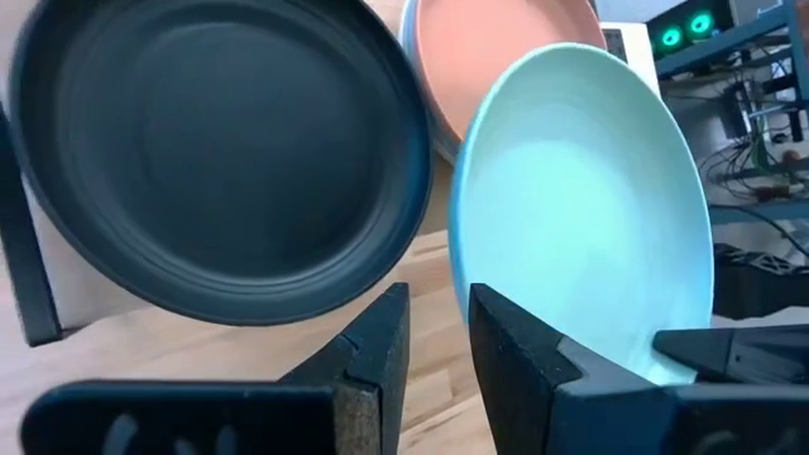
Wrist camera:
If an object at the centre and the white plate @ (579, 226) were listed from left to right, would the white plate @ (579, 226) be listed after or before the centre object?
after
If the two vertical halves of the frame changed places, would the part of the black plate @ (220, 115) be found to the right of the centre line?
yes
